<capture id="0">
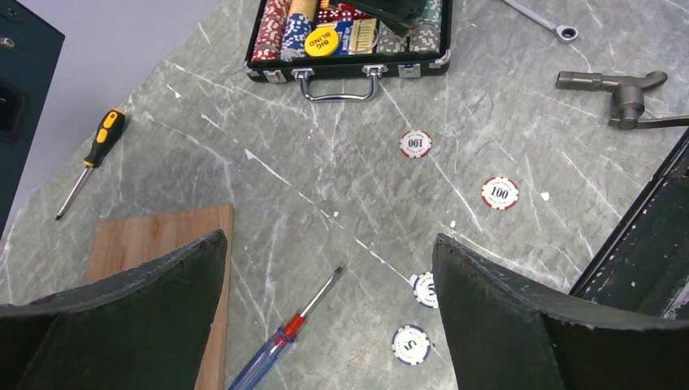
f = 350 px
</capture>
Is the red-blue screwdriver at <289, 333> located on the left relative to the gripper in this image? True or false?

True.

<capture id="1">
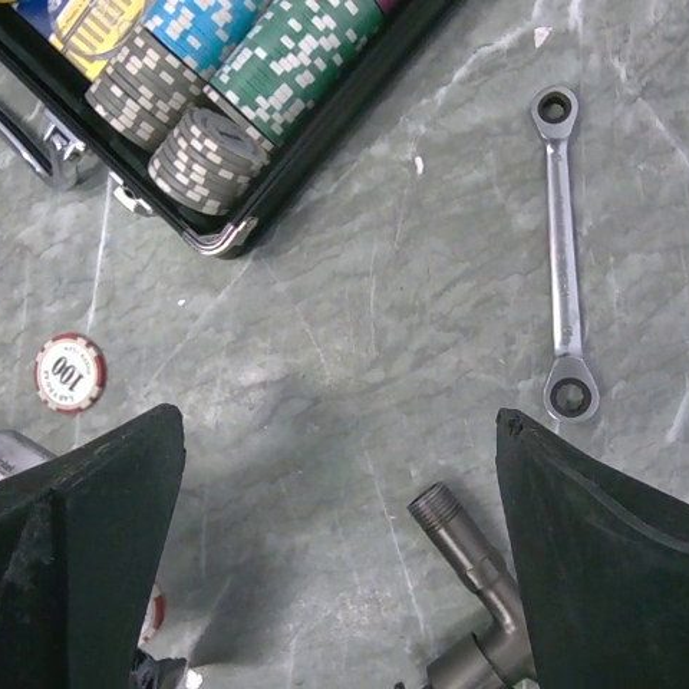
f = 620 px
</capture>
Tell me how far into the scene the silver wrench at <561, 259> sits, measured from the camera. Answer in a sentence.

The distance from the camera to the silver wrench at <561, 259> is 25.8 centimetres.

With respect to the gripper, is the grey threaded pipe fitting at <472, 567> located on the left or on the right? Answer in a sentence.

The lateral correction needed for the grey threaded pipe fitting at <472, 567> is to the right.

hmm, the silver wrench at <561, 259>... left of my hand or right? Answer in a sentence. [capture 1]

To center on the silver wrench at <561, 259>, the arm must translate right.

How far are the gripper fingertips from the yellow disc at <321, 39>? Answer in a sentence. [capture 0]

The yellow disc at <321, 39> lies roughly 42.5 centimetres from the fingertips.

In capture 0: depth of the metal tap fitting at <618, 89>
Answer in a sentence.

Relative to the camera, the metal tap fitting at <618, 89> sits at a depth of 39.2 centimetres.

